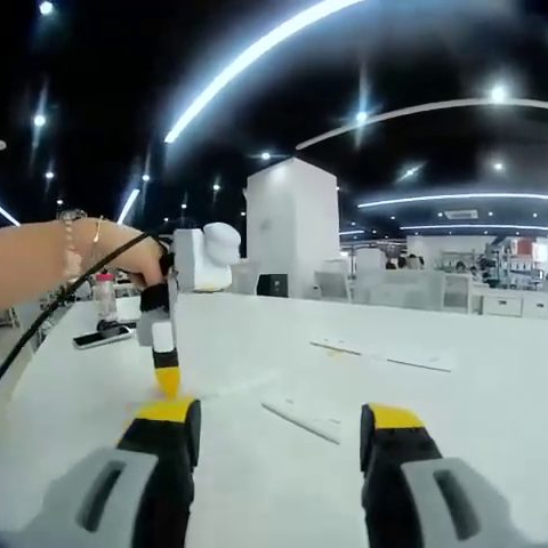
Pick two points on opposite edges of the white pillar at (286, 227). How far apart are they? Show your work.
Real span ≈ 138.8 cm
Edges: (247, 227), (337, 227)
Span in the image = 337 - 247 = 90 px
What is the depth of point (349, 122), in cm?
227.2
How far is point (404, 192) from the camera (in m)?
3.839
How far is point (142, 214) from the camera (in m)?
4.129
